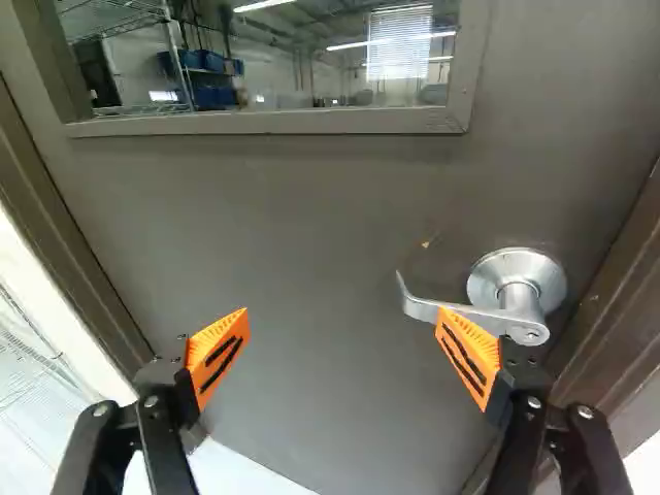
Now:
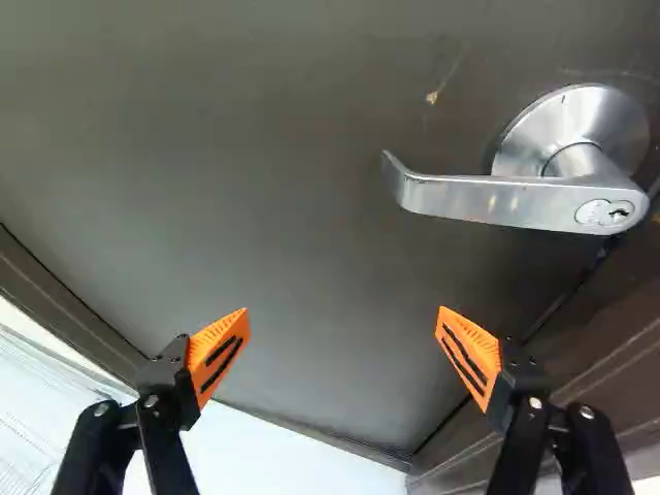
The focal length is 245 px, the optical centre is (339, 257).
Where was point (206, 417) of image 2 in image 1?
[221, 470]
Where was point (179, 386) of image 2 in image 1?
on the gripper
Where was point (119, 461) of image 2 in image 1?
on the gripper
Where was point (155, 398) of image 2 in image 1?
on the gripper
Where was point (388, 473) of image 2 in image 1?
out of view
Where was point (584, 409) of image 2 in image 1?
on the gripper
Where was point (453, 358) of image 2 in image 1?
on the gripper
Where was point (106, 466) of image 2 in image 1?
on the gripper
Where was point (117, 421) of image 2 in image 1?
on the gripper
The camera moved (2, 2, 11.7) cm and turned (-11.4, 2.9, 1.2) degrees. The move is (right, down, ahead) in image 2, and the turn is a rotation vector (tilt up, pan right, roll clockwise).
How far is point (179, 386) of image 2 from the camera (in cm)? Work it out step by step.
In image 1: it moves with the camera, so can't triangulate
Depth by eye ≈ 10.9 cm
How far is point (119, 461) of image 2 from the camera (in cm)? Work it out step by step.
In image 1: it moves with the camera, so can't triangulate
Depth by eye ≈ 9.7 cm
